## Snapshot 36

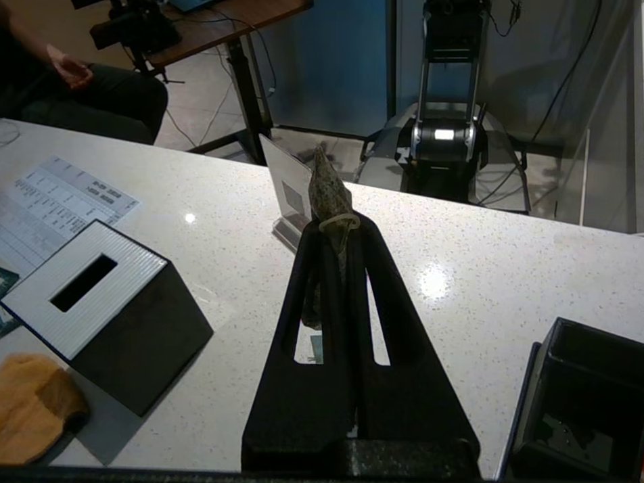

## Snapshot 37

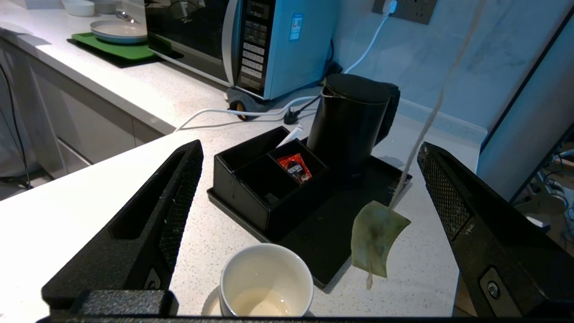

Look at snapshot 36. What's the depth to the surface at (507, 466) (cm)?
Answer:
40.8 centimeters
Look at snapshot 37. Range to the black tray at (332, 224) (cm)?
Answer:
46.3 centimeters
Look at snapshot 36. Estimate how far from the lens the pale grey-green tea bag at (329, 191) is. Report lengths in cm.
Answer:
13.2 centimeters
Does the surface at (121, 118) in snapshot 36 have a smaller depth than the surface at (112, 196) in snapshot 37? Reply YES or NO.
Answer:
NO
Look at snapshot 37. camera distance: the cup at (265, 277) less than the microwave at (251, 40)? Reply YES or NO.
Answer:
YES
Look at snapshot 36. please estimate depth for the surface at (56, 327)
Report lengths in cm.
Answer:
40.4 centimeters
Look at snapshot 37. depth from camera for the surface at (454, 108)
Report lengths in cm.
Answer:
82.5 centimeters
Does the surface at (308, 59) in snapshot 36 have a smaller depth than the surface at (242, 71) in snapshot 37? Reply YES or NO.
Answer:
NO
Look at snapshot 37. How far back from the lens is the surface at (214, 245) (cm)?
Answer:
41.8 centimeters
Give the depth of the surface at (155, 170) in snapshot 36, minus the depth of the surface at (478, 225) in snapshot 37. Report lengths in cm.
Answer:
71.8 centimeters
